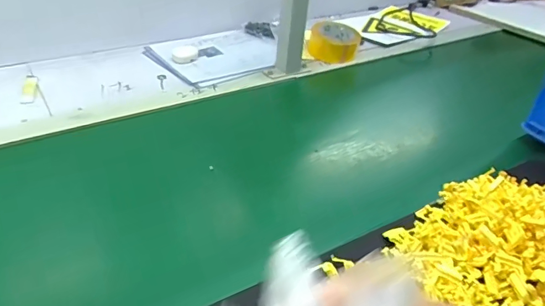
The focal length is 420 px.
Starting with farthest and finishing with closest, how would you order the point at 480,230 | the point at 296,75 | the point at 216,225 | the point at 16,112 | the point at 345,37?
the point at 216,225 → the point at 345,37 → the point at 296,75 → the point at 16,112 → the point at 480,230

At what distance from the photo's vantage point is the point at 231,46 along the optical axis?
93.7cm

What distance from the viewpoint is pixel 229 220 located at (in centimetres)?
105.1

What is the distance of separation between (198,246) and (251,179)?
0.215m

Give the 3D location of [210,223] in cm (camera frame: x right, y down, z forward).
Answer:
(-15.2, 17.5, 104.6)

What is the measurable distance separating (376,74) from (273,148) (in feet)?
1.402

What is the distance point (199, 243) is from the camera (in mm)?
1051

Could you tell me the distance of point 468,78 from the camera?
1.365 m

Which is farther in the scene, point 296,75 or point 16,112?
point 296,75

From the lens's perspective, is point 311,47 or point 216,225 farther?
point 216,225

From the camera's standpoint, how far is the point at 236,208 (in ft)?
3.415

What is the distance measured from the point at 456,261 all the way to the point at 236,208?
66.5cm

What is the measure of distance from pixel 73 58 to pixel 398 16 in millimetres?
834

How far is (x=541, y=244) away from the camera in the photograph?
1.445 feet

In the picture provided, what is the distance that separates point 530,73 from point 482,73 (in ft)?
0.634

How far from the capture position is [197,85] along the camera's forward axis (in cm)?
78.0

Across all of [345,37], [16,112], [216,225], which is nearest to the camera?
[16,112]

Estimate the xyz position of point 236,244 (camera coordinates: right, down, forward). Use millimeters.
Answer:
(-90, 233, 1072)

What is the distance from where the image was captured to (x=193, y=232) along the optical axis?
1.038 m

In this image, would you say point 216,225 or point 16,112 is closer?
point 16,112

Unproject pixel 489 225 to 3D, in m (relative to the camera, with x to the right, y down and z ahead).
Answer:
(0.231, 0.077, 0.451)

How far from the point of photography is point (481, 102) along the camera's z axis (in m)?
1.391

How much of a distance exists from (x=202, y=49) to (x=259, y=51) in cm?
12.5
